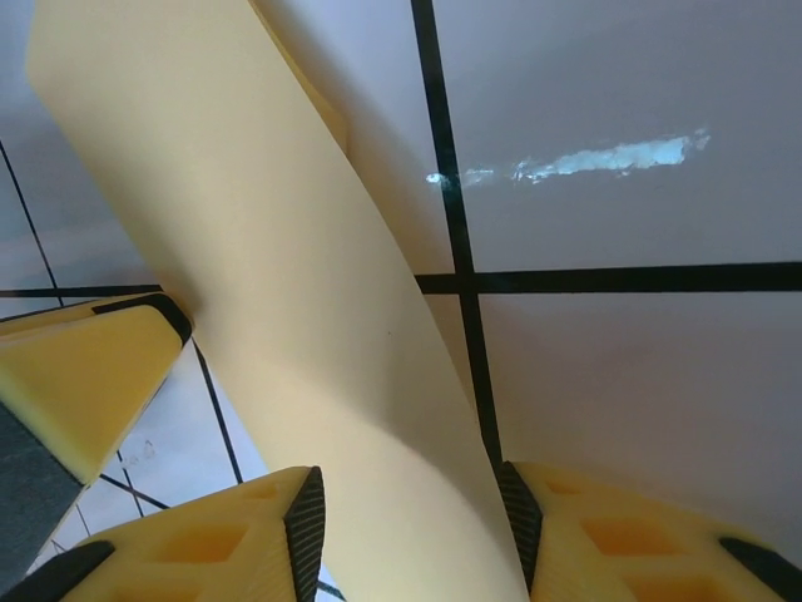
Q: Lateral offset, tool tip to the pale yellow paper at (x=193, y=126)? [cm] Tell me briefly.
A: Roughly 5.3 centimeters left.
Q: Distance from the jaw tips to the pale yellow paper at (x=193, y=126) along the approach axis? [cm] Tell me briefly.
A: About 6.0 centimeters, forward only.
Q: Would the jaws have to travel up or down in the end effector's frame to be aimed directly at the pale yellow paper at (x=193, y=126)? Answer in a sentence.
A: It's up.
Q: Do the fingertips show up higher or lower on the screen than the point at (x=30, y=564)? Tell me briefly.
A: In the photo, the fingertips appear higher than the point at (x=30, y=564).
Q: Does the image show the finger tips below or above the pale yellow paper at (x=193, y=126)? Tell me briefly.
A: In the image, the finger tips are below the pale yellow paper at (x=193, y=126).
